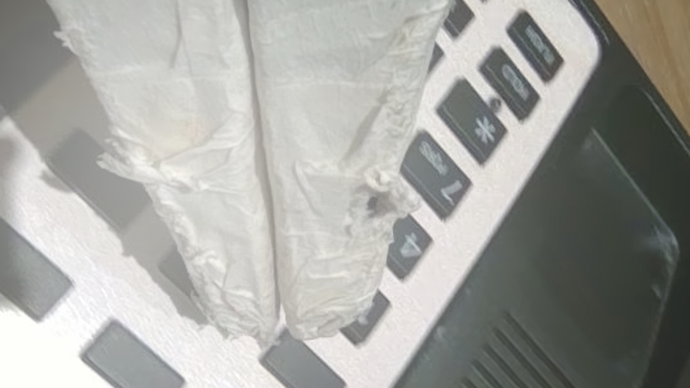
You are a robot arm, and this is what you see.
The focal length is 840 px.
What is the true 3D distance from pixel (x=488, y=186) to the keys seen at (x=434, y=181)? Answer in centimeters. 1.4
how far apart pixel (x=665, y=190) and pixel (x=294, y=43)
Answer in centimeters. 15.5
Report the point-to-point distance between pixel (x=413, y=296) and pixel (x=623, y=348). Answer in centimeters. 6.5
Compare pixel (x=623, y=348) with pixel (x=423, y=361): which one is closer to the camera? pixel (x=423, y=361)
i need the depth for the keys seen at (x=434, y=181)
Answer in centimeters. 15.4
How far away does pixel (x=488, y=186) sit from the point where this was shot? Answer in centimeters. 16.2
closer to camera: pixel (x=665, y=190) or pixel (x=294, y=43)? pixel (x=294, y=43)
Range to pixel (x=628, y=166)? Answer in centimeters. 20.6
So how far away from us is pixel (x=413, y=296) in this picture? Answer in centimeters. 14.9
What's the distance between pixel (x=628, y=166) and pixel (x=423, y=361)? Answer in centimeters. 8.9
